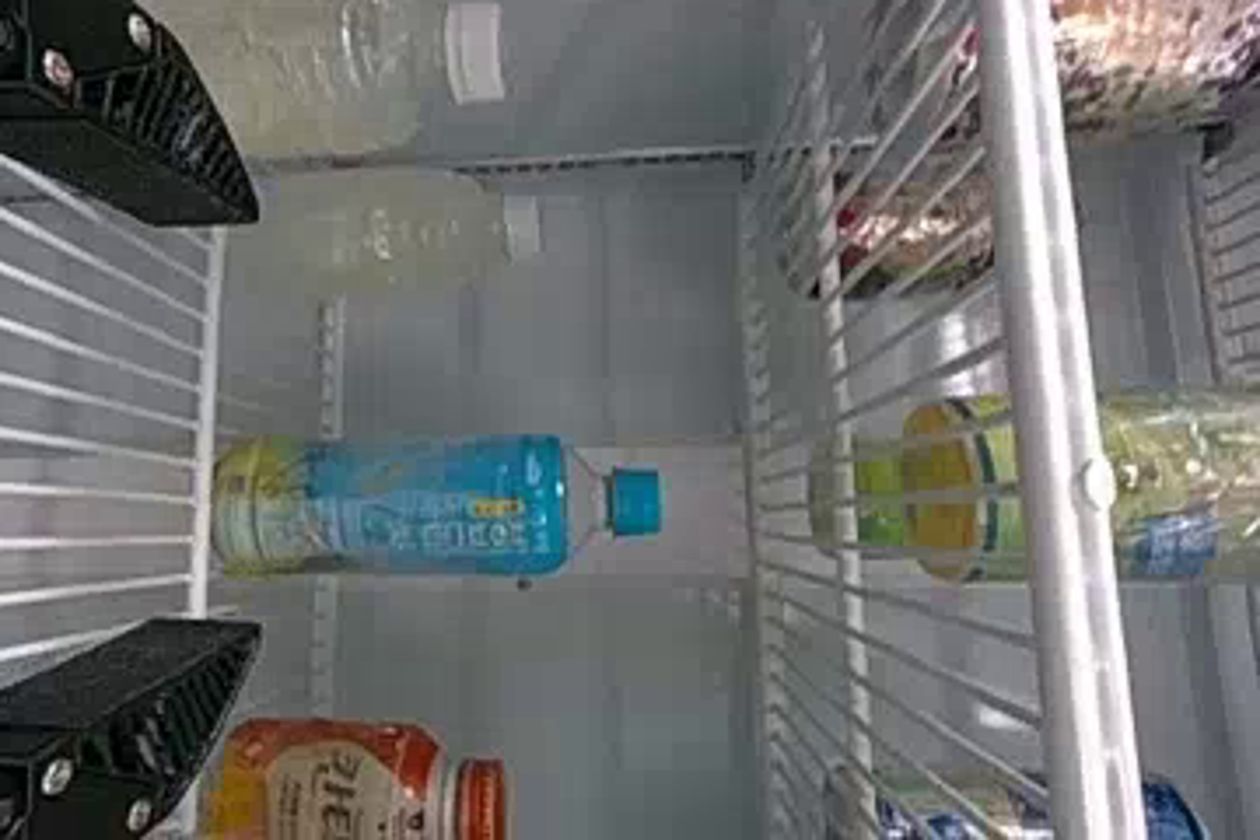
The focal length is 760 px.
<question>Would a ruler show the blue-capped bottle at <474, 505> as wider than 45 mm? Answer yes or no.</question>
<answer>Yes.</answer>
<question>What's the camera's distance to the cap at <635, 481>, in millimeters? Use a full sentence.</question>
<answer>The z-distance from the camera to the cap at <635, 481> is 343 mm.</answer>
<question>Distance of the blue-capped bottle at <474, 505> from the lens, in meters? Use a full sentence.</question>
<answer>The blue-capped bottle at <474, 505> appears at a camera distance of 0.325 m.</answer>
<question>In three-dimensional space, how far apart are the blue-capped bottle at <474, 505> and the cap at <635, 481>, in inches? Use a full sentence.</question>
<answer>The direct distance between the blue-capped bottle at <474, 505> and the cap at <635, 481> works out to 2.9 in.</answer>
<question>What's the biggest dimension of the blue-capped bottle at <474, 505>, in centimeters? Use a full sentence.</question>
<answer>From one end to the other, the blue-capped bottle at <474, 505> is roughly 19.9 cm.</answer>
